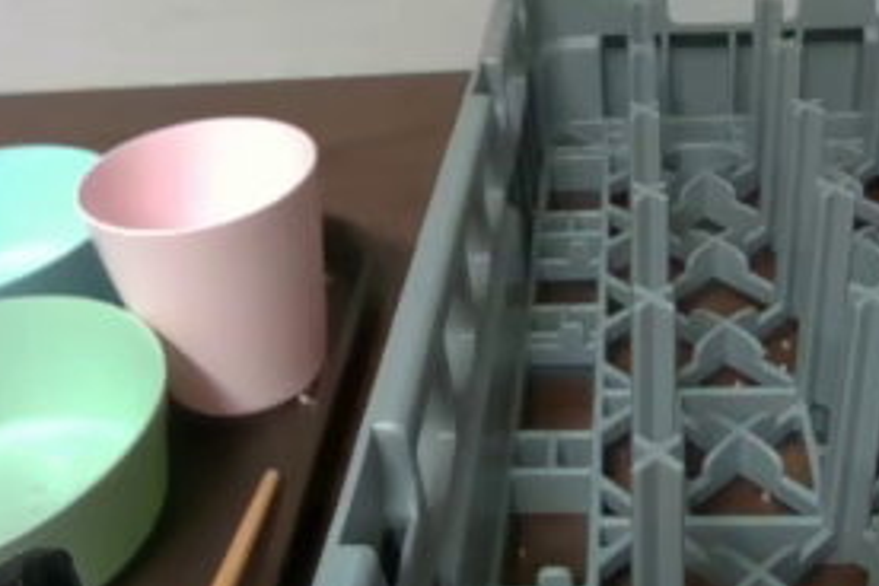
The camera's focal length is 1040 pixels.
Any idea how wide the pink cup at (195, 195) is?
6.5cm, roughly.
What's the overall length of the pink cup at (195, 195)?
Maybe 10.0cm.
Guess how far the pink cup at (195, 195) is from the lens.
Looks like 36.1cm.
